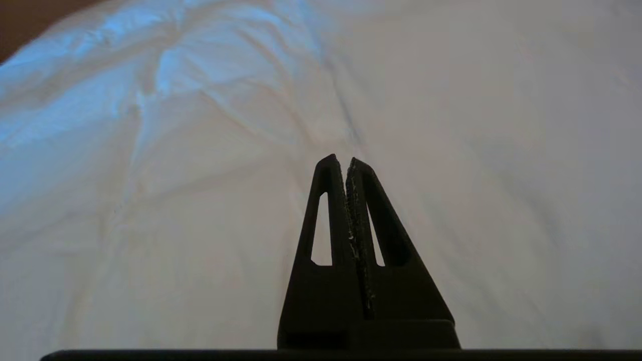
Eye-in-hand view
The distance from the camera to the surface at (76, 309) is 33.6 cm.
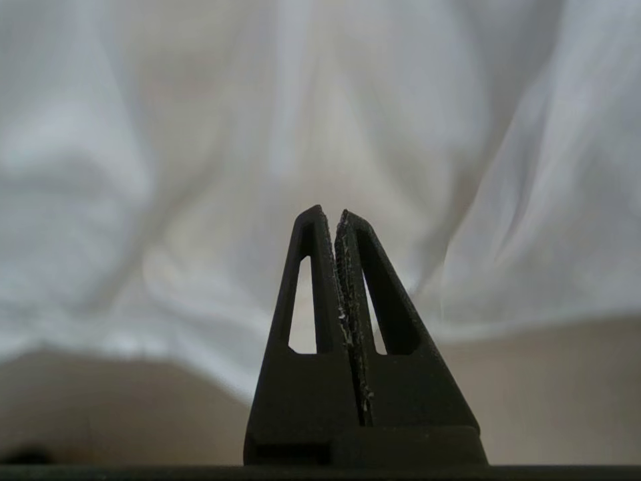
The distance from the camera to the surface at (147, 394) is 57.4 cm.
